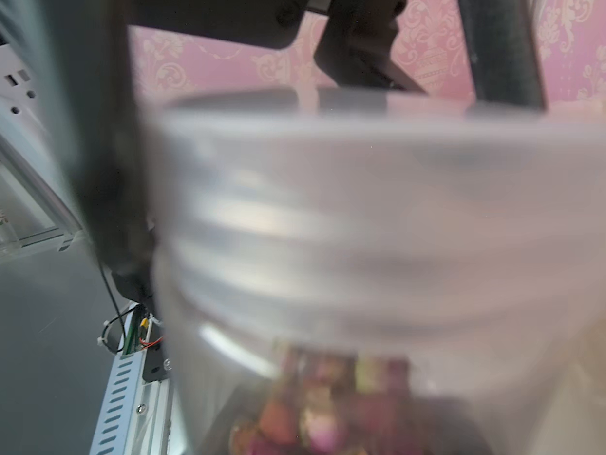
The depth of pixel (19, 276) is 67.0 cm.
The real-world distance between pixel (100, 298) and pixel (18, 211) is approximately 33.9 cm.
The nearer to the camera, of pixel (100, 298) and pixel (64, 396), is pixel (64, 396).
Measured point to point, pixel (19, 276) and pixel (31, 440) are 35.8 cm apart.
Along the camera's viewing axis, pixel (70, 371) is 48.0 cm out.
